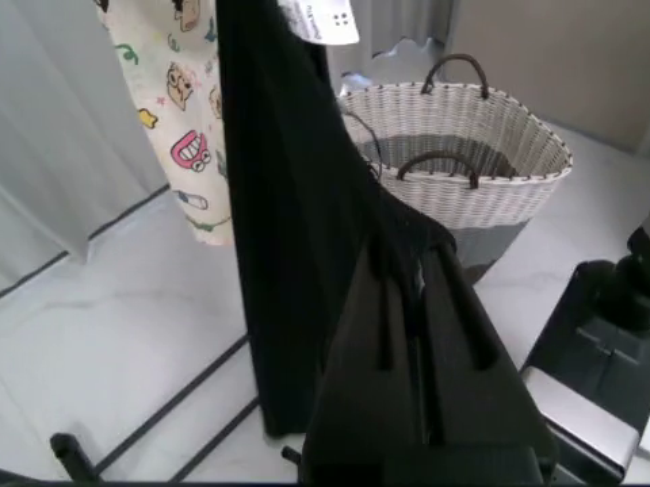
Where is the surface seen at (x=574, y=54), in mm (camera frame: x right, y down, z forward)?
(804, -608, 1335)

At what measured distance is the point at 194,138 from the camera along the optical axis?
0.445 meters

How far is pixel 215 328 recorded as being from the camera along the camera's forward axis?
112.9cm

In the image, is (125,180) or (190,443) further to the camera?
(125,180)

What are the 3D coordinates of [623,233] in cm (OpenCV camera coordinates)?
(86.9, -2.9, 119.6)

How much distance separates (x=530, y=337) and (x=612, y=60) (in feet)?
3.017

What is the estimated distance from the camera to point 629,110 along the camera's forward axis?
131.6cm

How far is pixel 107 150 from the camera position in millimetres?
1259

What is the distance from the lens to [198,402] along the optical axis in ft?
3.344

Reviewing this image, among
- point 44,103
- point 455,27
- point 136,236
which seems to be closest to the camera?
point 44,103

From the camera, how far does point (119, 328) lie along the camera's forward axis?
115.2cm

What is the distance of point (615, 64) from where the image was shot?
1271 millimetres

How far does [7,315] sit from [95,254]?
9.84 inches

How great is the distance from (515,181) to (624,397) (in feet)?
1.308

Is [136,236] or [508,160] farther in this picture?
[136,236]

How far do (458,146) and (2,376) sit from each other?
1.230 meters

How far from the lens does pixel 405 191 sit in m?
0.797

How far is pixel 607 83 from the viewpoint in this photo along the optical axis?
4.320 feet

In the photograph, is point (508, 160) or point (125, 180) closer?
point (508, 160)

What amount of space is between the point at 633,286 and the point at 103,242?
1305 millimetres

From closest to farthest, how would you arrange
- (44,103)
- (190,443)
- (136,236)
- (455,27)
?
(190,443)
(44,103)
(136,236)
(455,27)

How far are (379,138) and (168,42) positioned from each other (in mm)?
725

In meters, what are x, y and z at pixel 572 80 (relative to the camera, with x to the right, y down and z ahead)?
(0.822, -0.543, 1.383)
